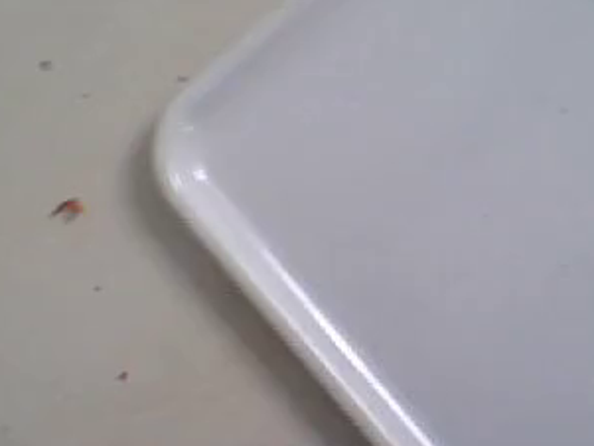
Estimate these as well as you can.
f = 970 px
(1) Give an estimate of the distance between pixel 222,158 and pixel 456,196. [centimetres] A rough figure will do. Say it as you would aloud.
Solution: nine centimetres
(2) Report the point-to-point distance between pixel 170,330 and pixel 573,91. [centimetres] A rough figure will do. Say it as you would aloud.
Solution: seventeen centimetres
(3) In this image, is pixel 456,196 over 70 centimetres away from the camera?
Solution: no
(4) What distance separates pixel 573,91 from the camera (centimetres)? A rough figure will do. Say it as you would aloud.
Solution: thirty-seven centimetres
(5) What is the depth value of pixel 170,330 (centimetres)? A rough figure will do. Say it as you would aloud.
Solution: thirty-six centimetres
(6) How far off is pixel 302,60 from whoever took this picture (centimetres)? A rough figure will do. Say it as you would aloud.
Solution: thirty-seven centimetres
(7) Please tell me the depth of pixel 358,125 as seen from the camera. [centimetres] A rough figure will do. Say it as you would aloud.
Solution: thirty-seven centimetres
